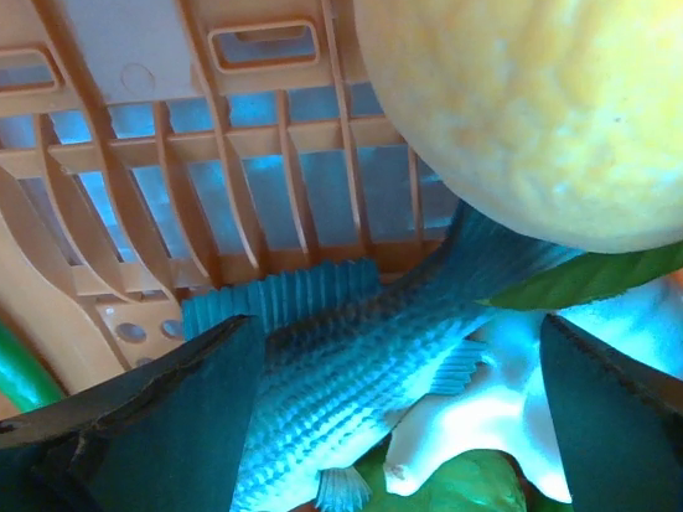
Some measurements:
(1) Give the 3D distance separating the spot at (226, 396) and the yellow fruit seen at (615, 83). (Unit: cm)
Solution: 10.2 centimetres.
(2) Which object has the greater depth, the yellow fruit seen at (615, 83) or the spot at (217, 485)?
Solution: The spot at (217, 485).
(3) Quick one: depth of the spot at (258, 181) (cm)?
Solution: 15.6 centimetres.
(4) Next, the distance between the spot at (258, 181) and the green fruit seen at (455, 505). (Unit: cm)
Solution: 12.0 centimetres.
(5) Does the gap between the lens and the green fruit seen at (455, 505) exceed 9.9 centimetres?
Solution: Yes.
